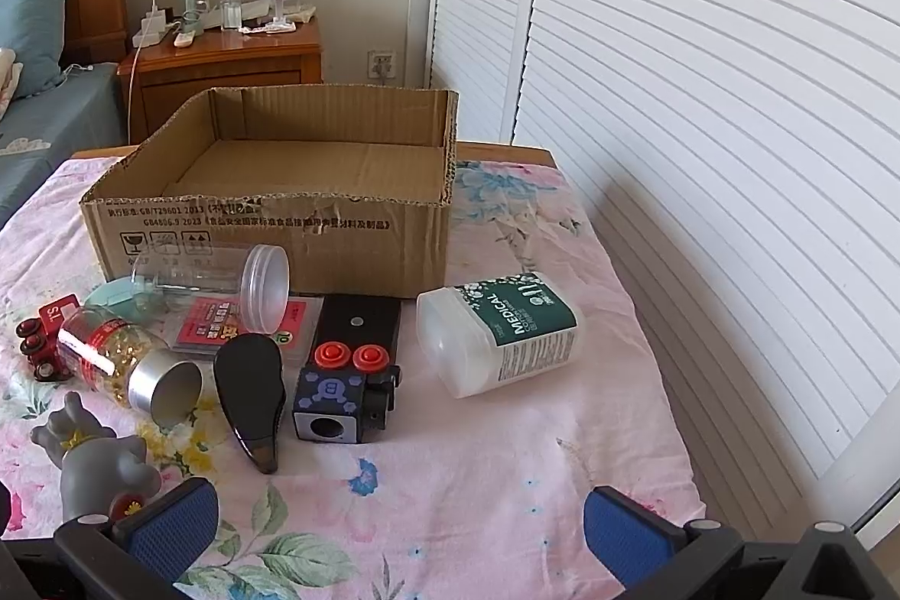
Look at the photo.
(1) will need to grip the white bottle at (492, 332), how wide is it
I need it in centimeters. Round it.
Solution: 6 cm
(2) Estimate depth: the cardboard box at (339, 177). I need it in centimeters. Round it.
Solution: 49 cm
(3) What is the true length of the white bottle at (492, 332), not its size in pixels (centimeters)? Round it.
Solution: 9 cm
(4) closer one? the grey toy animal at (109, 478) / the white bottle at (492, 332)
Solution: The grey toy animal
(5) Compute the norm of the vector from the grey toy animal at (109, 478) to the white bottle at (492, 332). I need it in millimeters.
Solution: 207 mm
